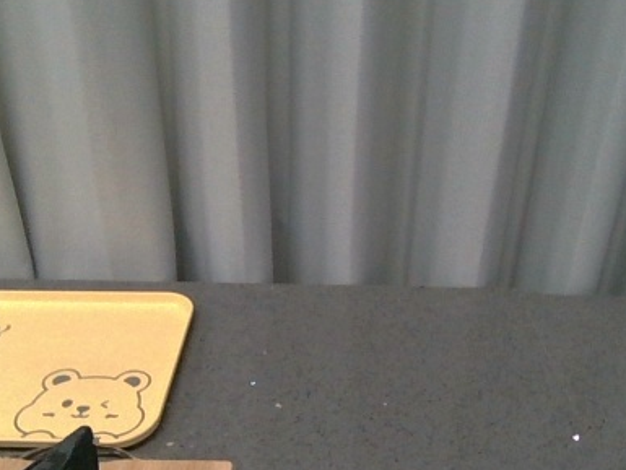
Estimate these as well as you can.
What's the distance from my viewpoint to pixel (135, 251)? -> 71.4 centimetres.
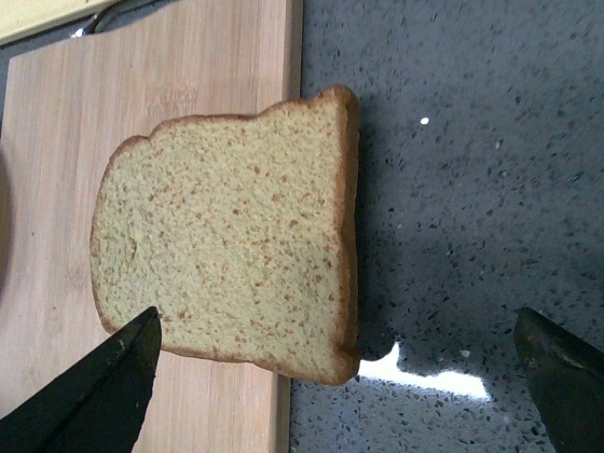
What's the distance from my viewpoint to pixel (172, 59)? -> 23.3 centimetres.
